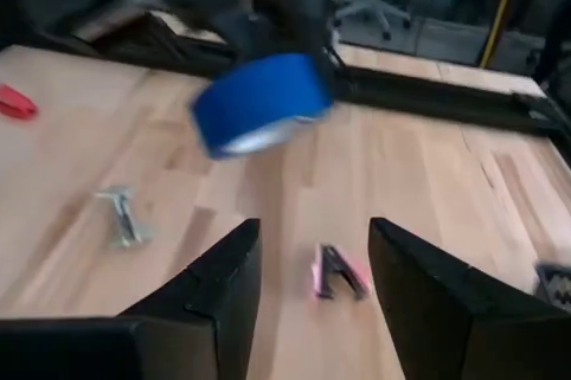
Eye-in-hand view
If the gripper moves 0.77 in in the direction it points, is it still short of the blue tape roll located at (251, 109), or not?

yes

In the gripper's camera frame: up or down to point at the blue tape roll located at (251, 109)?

up

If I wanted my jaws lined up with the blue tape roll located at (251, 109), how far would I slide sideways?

left: 0.9 in

